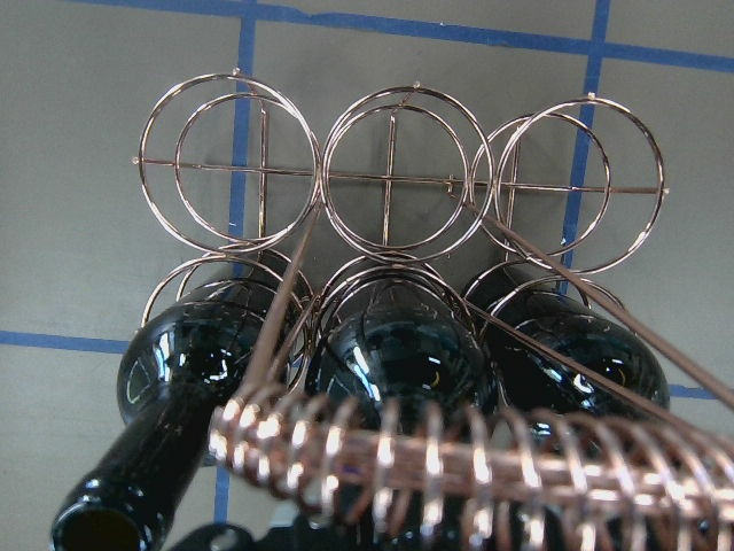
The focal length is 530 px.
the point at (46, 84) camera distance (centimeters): 35.4
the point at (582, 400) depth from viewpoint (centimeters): 21.8
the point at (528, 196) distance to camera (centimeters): 37.8
